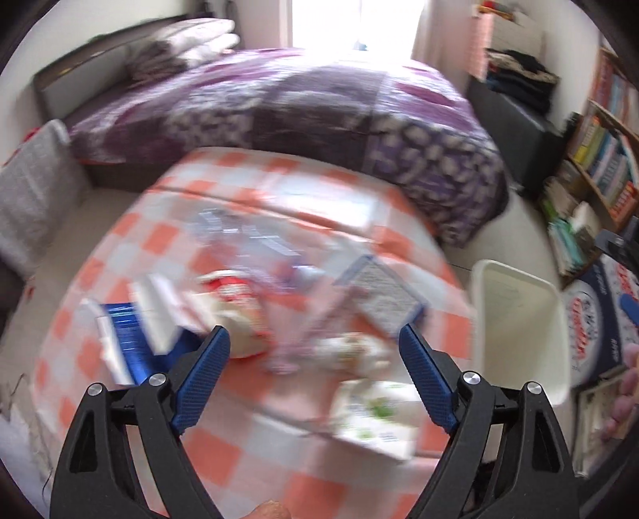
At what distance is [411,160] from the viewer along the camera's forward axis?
1.324 feet

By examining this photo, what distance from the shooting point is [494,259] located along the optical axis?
64.4cm

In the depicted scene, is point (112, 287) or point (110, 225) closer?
point (112, 287)

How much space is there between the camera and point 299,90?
46.7cm

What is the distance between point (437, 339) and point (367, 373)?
0.332ft

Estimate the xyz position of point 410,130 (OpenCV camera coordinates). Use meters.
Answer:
(0.180, -0.251, 0.386)

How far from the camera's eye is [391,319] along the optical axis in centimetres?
24.4

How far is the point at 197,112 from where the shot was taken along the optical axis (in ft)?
1.54

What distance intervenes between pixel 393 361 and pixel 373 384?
1.62 inches

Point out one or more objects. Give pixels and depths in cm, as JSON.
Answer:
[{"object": "bin", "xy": [515, 319], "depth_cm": 37.2}, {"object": "grey-and-blue torn box", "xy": [383, 296], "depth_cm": 25.5}, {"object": "white-green carton", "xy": [380, 415], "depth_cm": 18.6}, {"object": "blue packet", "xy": [128, 343], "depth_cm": 19.3}, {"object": "orange-and-white checked cloth", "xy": [248, 451], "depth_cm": 18.2}, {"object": "red-and-white wrapper", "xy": [236, 296], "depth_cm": 22.2}]

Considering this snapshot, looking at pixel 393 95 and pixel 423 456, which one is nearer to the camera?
pixel 423 456

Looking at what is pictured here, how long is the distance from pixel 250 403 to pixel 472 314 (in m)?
0.28

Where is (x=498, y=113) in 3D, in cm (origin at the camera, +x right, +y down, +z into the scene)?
(109.6, -90.1, 94.6)

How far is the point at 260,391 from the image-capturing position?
0.22m

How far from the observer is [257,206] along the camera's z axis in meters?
0.35

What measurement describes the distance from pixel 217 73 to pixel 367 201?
0.96m

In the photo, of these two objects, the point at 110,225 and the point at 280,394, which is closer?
the point at 280,394

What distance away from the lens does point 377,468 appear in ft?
0.56
